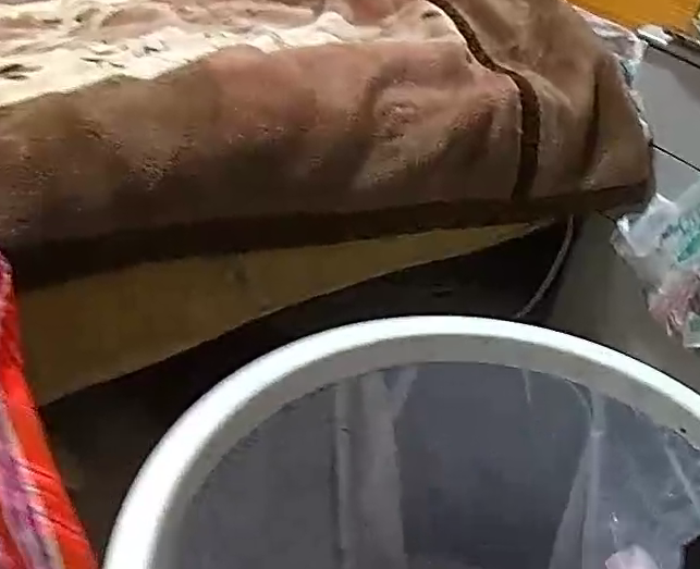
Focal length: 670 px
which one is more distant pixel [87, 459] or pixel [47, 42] Pixel [47, 42].
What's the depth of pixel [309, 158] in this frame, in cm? 64.8cm.
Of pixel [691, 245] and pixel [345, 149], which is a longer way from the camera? Pixel [691, 245].
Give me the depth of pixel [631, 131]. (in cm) 84.4cm.
